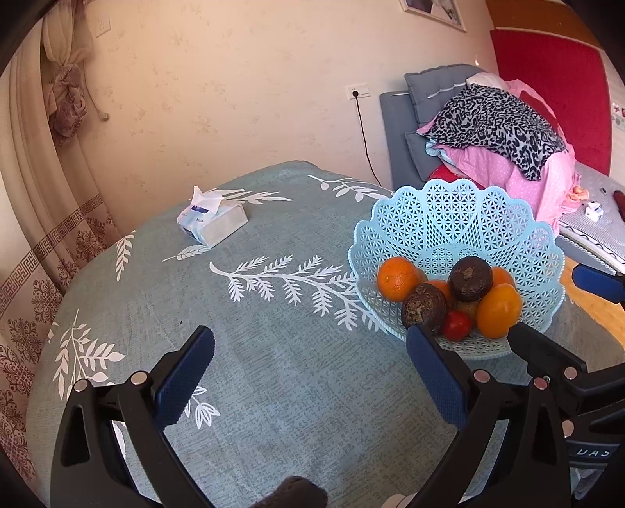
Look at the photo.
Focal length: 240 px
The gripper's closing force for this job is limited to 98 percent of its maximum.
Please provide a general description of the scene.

A table covered with a grey-green cloth bearing a white leaf pattern holds a light blue lattice basket of produce and a pack of tissues. Dark gripper arms extend into the foreground. Behind the table are a patterned curtain, a pale wall and a pile of fabrics on a piece of furniture.

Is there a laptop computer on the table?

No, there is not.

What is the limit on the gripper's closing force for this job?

The closing force is limited to 98 percent of its maximum.

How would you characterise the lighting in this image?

The scene is brightly and fairly evenly lit.

Estimate the camera's range to the light blue lattice basket at (461, 219).

24.7cm.

